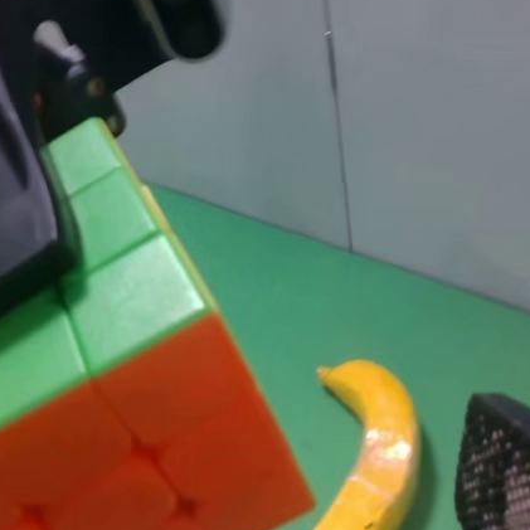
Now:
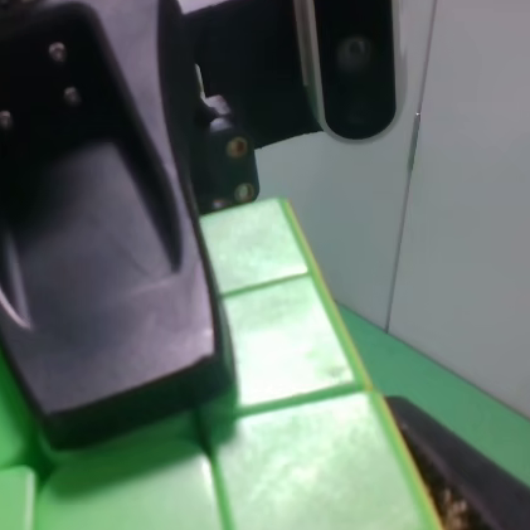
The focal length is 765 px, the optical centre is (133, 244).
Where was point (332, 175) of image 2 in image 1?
[265, 113]
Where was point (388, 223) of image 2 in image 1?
[327, 147]
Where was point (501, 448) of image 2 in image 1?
[479, 337]
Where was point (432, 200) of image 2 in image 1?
[361, 116]
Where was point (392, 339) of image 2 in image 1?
[355, 256]
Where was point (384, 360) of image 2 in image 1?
[354, 280]
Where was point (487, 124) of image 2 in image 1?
[394, 29]
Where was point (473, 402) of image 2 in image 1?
[445, 299]
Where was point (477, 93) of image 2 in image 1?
[378, 2]
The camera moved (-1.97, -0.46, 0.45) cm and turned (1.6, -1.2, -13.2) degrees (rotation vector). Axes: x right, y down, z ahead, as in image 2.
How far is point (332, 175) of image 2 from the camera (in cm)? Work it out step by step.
Same point in image 1: (265, 113)
Lens distortion: small
Corrected for the turn = (265, 113) rotated by (-1.6, 1.2, 13.2) degrees = (305, 170)
Parallax in x = 305 − 332 = -27 px
Pixels from centre = 305 − 133 = 172 px
Depth = (focal length × move right − pixels from centre × move ahead) / parallax = (765 × (-1.97) − 172 × 0.45) / (-27) = (-1507.05 − 77.4) / (-27) = -1584.45 / (-27) = 58.7 cm
